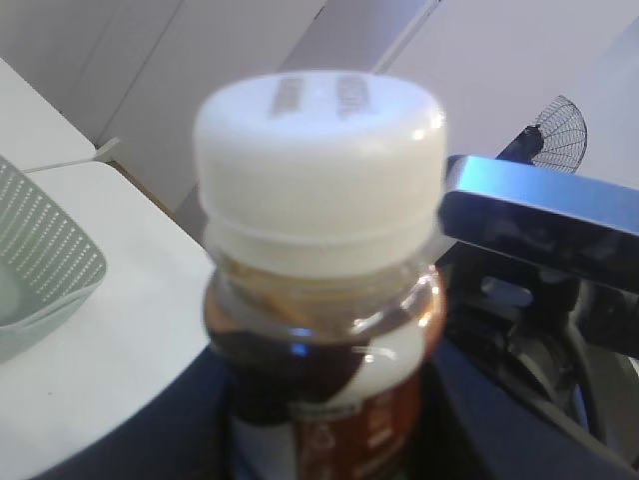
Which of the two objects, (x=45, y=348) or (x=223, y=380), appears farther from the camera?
(x=45, y=348)

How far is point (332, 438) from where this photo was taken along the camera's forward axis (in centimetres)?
7.8

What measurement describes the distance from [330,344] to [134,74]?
1.784 metres

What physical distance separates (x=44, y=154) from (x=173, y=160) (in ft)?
3.763

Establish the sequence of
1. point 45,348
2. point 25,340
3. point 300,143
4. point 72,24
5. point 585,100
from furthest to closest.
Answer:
point 585,100 > point 72,24 > point 45,348 > point 25,340 > point 300,143

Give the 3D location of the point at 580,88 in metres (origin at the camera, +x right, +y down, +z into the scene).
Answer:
(1.063, -0.552, 2.026)

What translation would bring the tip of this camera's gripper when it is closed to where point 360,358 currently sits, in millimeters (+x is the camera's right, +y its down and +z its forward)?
(4, -11, -45)

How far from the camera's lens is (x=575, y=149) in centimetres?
212.0

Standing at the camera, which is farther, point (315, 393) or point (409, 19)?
point (409, 19)

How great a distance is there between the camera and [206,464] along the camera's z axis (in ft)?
0.238

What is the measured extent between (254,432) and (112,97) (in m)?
1.832

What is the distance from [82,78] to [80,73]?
0.017 m

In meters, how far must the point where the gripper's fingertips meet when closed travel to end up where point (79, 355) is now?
0.434

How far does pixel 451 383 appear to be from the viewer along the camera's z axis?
87 millimetres

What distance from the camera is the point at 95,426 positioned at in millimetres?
434

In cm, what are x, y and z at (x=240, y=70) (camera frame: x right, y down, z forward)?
(-26.2, -50.1, 161.3)

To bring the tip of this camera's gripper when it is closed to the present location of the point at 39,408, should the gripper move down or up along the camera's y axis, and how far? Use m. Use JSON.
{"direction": "down", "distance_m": 0.123}

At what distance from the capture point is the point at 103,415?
1.463 feet

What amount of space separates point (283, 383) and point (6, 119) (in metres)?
0.731

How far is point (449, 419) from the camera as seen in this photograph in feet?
0.268

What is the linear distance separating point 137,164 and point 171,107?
0.269 m

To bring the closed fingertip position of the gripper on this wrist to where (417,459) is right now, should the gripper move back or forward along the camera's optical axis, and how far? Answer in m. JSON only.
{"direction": "back", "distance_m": 0.025}

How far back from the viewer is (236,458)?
0.295ft

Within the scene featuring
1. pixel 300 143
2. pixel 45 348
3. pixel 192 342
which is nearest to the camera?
pixel 300 143

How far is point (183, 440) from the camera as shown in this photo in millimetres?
70

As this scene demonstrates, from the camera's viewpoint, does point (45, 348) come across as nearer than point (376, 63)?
Yes

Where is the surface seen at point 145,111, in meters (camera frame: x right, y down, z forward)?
(-0.609, -0.391, 1.720)
